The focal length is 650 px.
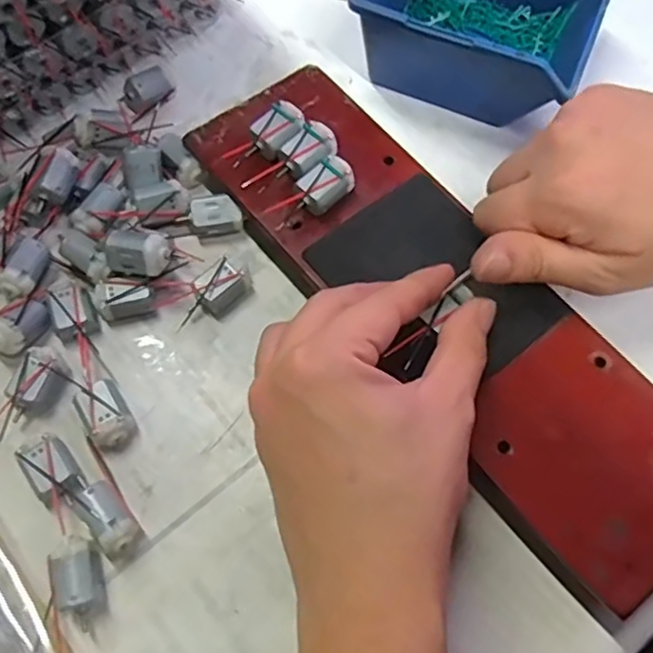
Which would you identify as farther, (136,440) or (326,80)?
(326,80)

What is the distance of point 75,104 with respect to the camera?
14.72 inches

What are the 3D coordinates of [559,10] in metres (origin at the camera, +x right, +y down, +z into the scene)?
(0.138, -0.187, 0.387)

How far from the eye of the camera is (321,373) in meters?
0.22

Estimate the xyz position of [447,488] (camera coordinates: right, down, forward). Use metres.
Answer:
(0.041, 0.054, 0.219)

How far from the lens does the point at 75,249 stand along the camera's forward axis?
317mm

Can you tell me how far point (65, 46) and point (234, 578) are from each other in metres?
0.28

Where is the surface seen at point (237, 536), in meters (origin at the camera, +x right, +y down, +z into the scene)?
(-0.038, 0.090, 0.281)

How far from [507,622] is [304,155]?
0.23 metres

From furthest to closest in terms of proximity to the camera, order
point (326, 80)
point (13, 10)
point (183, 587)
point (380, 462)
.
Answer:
point (326, 80)
point (13, 10)
point (183, 587)
point (380, 462)

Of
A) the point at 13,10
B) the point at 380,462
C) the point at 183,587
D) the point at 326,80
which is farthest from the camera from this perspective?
the point at 326,80

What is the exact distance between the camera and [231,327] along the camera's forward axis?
0.32 metres

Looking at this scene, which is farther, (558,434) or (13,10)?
(13,10)

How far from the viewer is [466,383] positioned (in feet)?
0.81

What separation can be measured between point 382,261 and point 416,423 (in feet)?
0.35

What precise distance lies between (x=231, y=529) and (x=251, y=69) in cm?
26.1

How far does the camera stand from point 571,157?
25.8cm

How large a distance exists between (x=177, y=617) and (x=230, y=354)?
11.7cm

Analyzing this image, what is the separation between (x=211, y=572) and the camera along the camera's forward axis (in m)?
0.27

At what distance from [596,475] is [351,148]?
192 mm

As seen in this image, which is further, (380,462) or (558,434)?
(558,434)

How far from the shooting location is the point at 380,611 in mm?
203

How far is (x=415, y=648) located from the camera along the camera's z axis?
202mm
